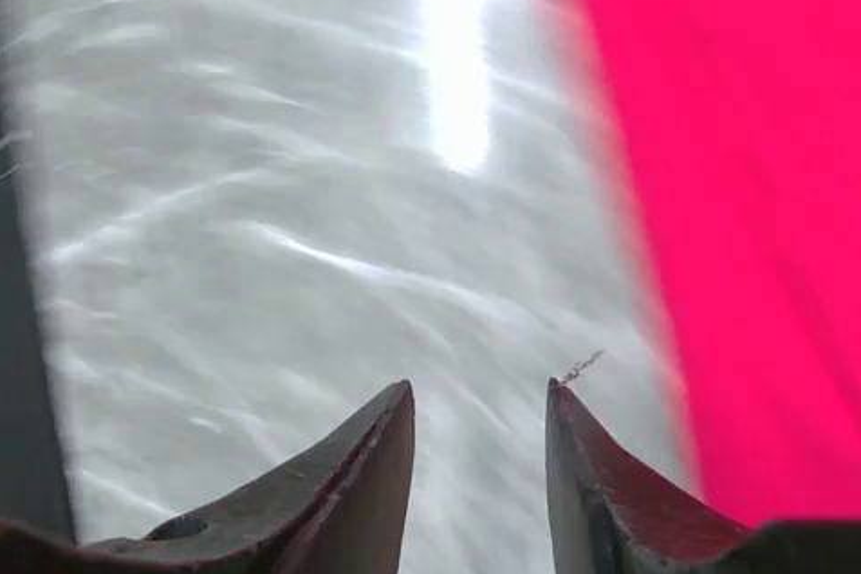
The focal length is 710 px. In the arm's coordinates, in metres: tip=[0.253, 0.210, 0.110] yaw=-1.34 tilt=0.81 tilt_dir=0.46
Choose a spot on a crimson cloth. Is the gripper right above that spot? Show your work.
Crimson cloth: at (834, 56)
Going straight down, the gripper lands at: (557, 340)
Gap right in the picture: about 0.086 m
Gap up in the picture: about 0.090 m
Picture right, in the arm's axes = (cos(yaw), sin(yaw)) = (cos(-1.34), sin(-1.34)) = (0.229, -0.973)
Picture up, in the arm's axes = (-sin(yaw), cos(yaw)) = (0.973, 0.229)
Move = gap right * picture right + gap up * picture up = 0.086 * (0.229, -0.973) + 0.090 * (0.973, 0.229) = (0.107, -0.063) m
Goal = tip + move = (0.253, 0.210) + (0.107, -0.063) = (0.360, 0.147) m
Length of the move = sqrt(0.107^2 + (-0.063)^2) = 0.124 m
Lined up (within 0.02 m)? 0.124 >= 0.02, so no
